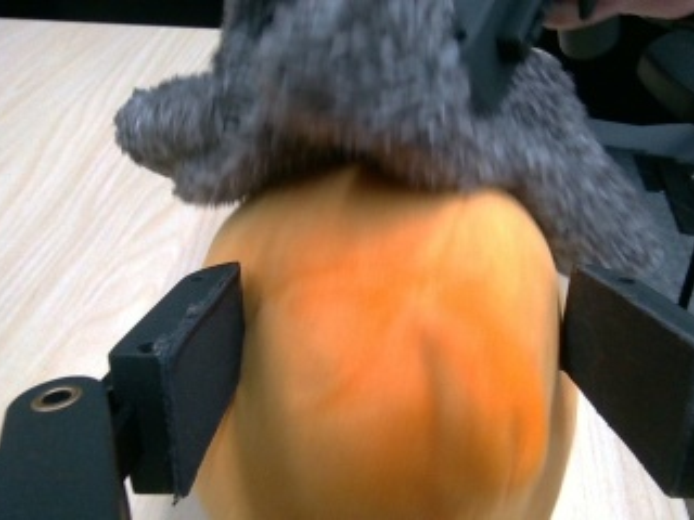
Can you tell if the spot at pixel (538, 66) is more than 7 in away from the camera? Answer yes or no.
No.

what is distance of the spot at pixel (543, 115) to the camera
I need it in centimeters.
I'd say 11.2 cm.

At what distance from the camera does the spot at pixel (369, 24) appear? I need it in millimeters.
Its depth is about 80 mm.

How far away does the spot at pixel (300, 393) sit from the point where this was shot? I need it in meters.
About 0.079 m.

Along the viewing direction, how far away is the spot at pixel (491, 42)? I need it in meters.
About 0.097 m.

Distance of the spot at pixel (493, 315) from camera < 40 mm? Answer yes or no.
No.

